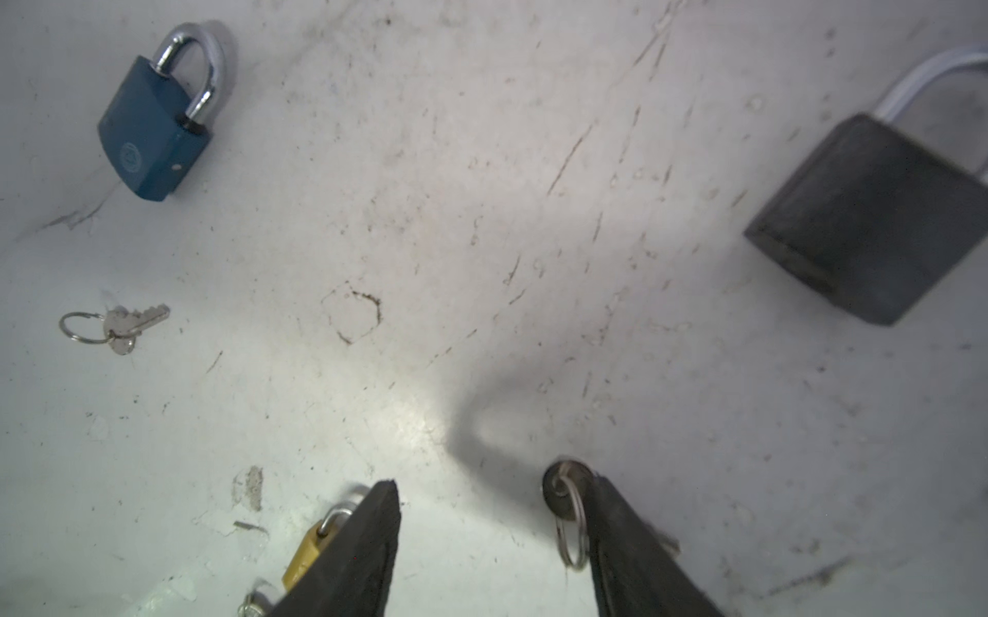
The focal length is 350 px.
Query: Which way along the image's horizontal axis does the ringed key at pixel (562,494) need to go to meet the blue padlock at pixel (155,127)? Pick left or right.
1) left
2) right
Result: 1
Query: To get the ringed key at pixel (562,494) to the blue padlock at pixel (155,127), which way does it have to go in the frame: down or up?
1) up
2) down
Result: 1
